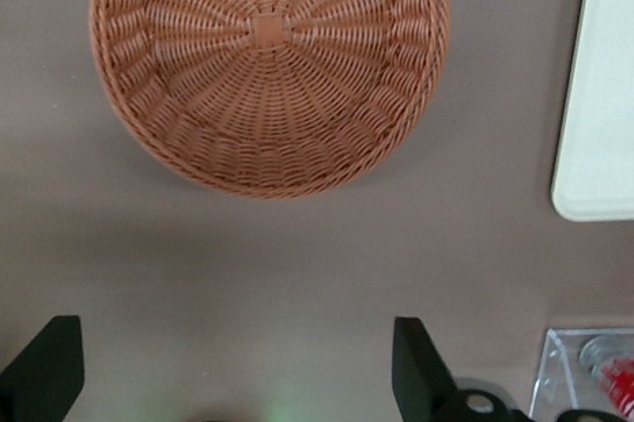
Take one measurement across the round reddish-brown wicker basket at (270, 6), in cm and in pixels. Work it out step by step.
Real span: about 28.6 cm
Edges: (91, 15), (448, 15)
Span in pixels = 448 - 91 = 357 px
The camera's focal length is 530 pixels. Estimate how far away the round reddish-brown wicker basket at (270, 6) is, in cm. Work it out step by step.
Depth = focal length * real span / span in pixels = 530 * 28.6 / 357 = 42.5 cm
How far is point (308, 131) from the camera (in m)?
0.502
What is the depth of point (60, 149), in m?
0.526
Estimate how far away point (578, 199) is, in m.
0.543
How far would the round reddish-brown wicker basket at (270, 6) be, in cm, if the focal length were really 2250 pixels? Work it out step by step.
Depth = focal length * real span / span in pixels = 2250 * 28.6 / 357 = 180.3 cm
